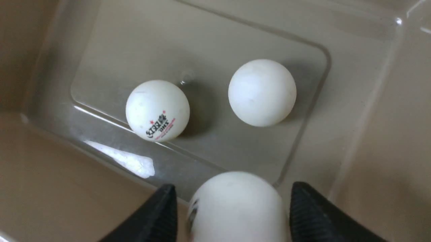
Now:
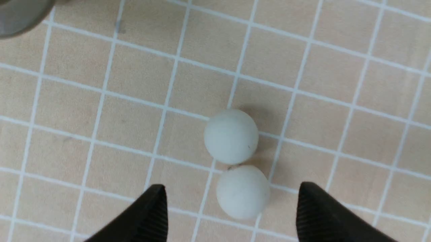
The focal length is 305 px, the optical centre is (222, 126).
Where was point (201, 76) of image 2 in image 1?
out of view
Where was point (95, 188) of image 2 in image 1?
out of view
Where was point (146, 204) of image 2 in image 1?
on the gripper
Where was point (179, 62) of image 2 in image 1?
out of view
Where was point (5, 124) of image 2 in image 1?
out of view
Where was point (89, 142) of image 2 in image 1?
out of view
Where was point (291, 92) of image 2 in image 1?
out of view
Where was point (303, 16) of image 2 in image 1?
out of view
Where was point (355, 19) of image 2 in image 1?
out of view
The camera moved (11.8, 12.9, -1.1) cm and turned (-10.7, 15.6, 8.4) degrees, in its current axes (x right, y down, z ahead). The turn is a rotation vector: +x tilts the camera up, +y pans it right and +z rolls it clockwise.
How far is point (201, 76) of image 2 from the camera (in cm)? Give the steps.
Same point in image 1: out of view, so can't triangulate
Depth by eye ≈ 23.3 cm
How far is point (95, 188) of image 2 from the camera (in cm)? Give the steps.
Same point in image 1: out of view, so can't triangulate
Depth by eye ≈ 24.0 cm
